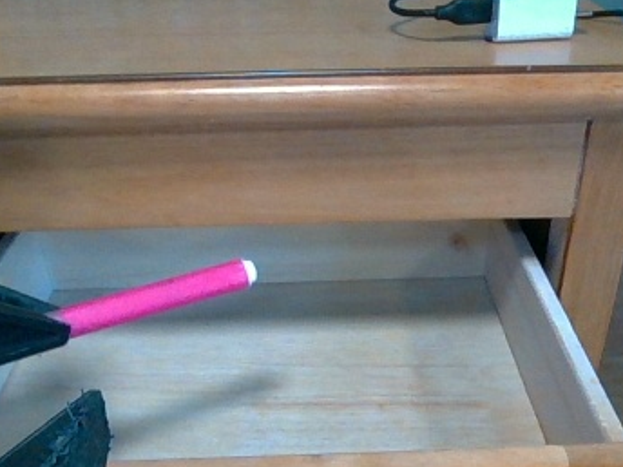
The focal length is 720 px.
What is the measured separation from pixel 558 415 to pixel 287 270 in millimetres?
240

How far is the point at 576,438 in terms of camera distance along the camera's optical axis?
0.363m

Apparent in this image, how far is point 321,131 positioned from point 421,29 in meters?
0.109

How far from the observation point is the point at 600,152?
39.6 cm

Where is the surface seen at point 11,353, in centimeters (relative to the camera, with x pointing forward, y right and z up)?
(29.6, -12.2, -4.9)

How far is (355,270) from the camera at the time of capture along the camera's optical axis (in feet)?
1.843

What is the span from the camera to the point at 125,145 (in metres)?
0.389

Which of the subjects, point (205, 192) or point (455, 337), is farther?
point (455, 337)

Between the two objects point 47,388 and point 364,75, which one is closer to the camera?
point 364,75

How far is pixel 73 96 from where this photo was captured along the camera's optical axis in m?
0.366

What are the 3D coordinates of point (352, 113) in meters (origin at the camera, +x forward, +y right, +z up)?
(0.372, 0.021, 0.062)

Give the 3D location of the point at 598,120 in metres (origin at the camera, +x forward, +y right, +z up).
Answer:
(0.384, 0.155, 0.061)

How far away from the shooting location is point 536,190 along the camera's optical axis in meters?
0.408

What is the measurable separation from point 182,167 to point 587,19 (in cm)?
26.7

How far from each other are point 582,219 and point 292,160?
17.4 cm

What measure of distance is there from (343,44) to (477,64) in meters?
0.080

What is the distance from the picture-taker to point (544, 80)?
1.214ft

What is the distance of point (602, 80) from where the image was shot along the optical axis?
36.9cm

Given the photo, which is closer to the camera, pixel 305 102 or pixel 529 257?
pixel 305 102

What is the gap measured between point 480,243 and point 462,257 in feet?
0.059

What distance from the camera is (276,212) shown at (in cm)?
41.5
